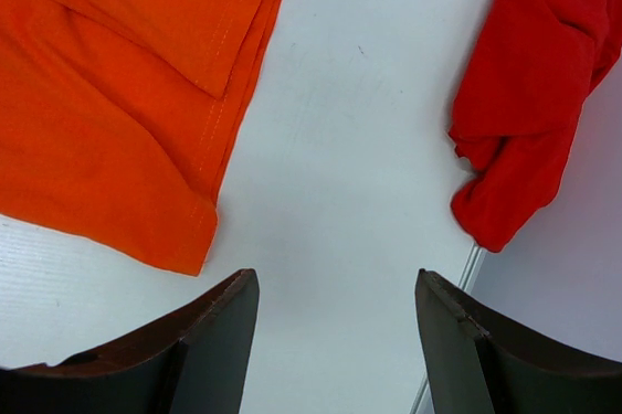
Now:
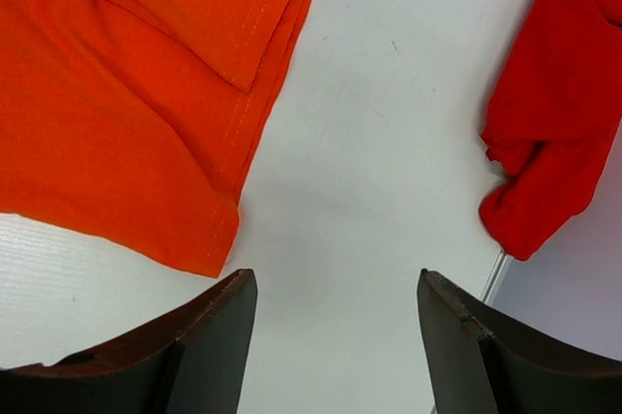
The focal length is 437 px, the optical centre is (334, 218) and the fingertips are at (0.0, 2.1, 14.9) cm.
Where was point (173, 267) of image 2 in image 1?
[155, 266]
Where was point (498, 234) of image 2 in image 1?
[471, 227]
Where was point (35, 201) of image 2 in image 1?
[19, 202]
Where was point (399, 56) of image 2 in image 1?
[366, 60]
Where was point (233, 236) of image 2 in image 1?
[212, 236]
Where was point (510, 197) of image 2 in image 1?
[480, 191]
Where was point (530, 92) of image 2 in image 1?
[492, 90]
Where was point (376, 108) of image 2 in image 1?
[346, 111]
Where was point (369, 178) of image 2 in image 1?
[343, 177]
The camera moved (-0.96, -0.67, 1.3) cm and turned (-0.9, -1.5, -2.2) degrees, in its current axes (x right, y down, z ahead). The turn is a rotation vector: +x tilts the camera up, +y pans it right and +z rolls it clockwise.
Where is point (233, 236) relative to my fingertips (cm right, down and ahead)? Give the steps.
Match in image 1: (212, 236)
Lens distortion: small, but the point shifts too little to triangulate reliably
Depth by eye ≈ 27.6 cm
Right of the camera = (x - centre x) · depth / focal length = (233 - 334) · 27.6 / 437 = -6.4 cm
Down from the camera = (y - centre y) · depth / focal length = (236 - 218) · 27.6 / 437 = 1.1 cm
From the fingertips = (right, down, depth) - fingertips = (-6.4, 1.1, 27.6) - (0.0, 2.1, 14.9) = (-6.4, -1.0, 12.7) cm
Between the fingers? no
